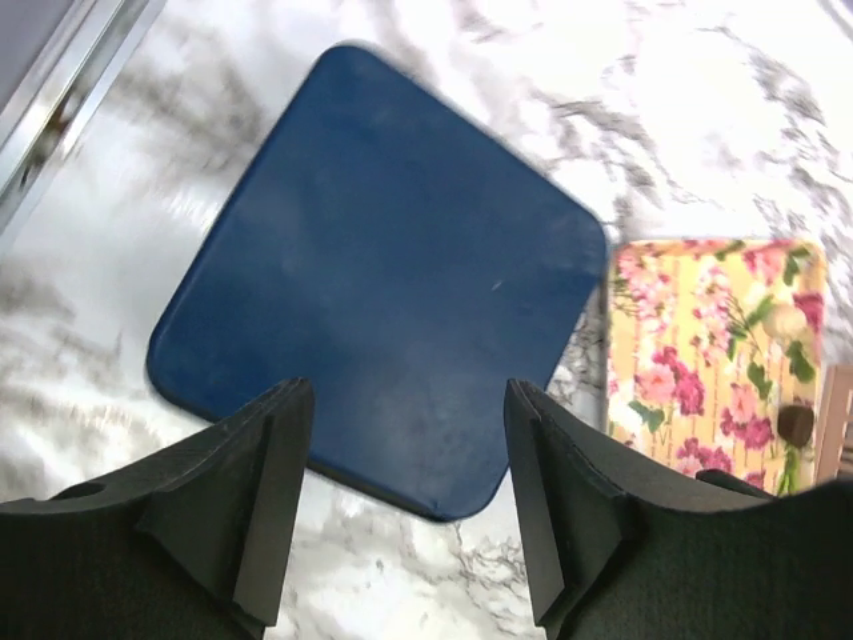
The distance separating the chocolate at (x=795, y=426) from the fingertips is 16.4 in.
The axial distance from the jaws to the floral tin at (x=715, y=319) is 7.2 in.
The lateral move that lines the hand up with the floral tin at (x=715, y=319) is 9.0 in right.
